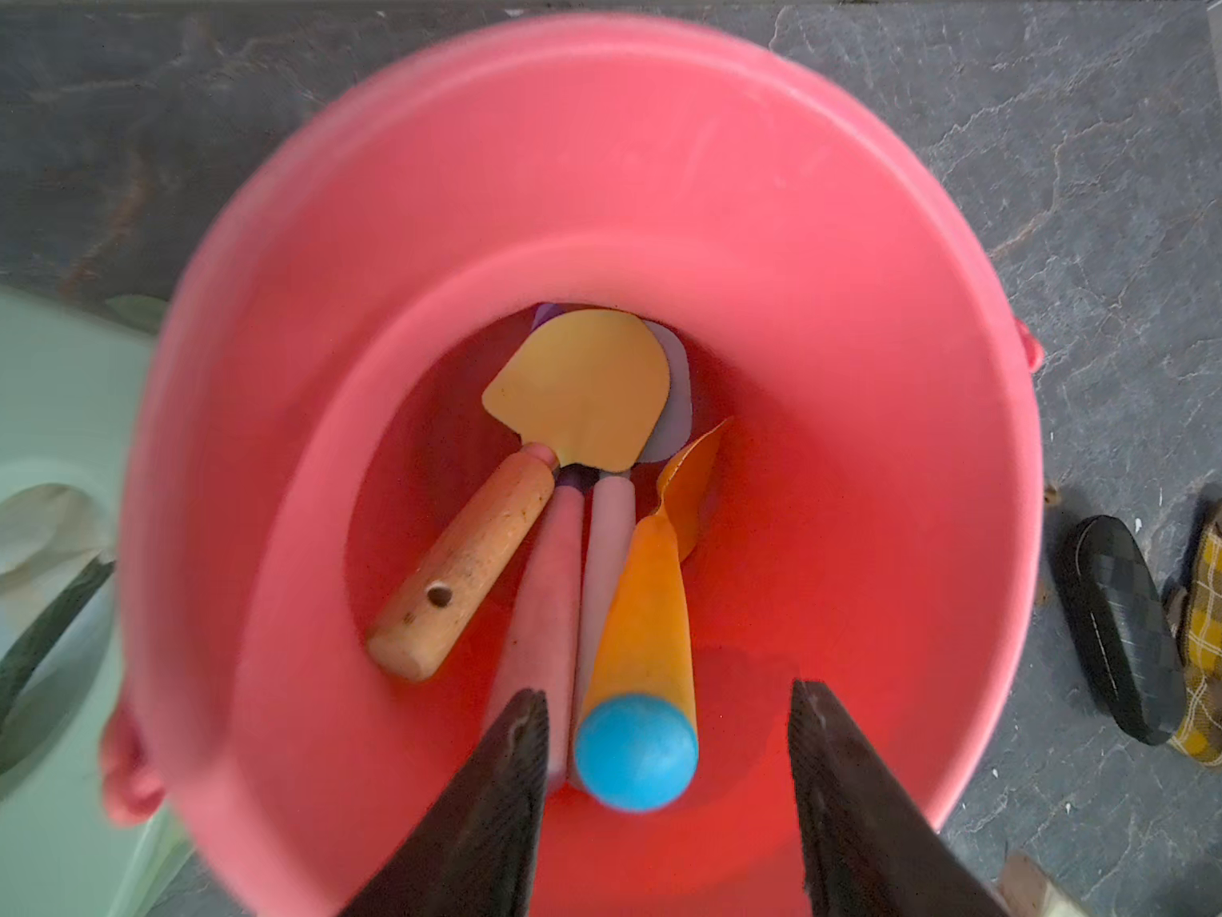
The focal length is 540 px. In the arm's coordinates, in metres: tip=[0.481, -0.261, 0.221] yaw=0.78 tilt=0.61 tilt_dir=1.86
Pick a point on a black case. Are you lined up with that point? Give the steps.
Black case: pixel (1120, 625)
Where the gripper would land if it went straight down: (655, 701)
Offset right in the image: about 0.373 m
Offset up in the image: about -0.064 m, after correcting for the viewing angle (in raw pixels, the point is above the landing spot)
Image right, in the arm's axes = (cos(yaw), sin(yaw)) = (cos(0.78), sin(0.78)) = (0.711, 0.703)
Image up, in the arm's axes = (-sin(yaw), cos(yaw)) = (-0.703, 0.711)
Move = offset right * image right + offset up * image up = 0.373 * (0.711, 0.703) + (-0.064) * (-0.703, 0.711) = (0.310, 0.217) m
Target = tip + move = (0.481, -0.261) + (0.310, 0.217) = (0.791, -0.044) m
Length of the move = sqrt(0.310^2 + 0.217^2) = 0.378 m
Lined up (within 0.02 m)? 0.378 >= 0.02, so no
